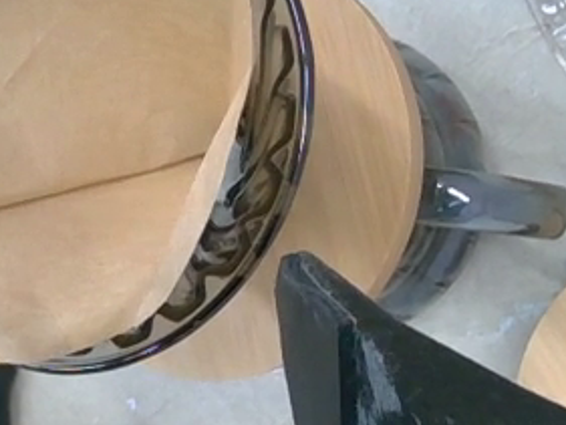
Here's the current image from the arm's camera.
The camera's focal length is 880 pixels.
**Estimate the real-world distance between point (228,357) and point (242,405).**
121 mm

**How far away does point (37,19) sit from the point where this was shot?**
168 mm

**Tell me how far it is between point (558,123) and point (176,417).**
183 mm

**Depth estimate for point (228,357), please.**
232 mm

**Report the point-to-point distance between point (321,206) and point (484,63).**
120 mm

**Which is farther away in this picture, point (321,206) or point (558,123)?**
point (558,123)

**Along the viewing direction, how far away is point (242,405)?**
348 mm

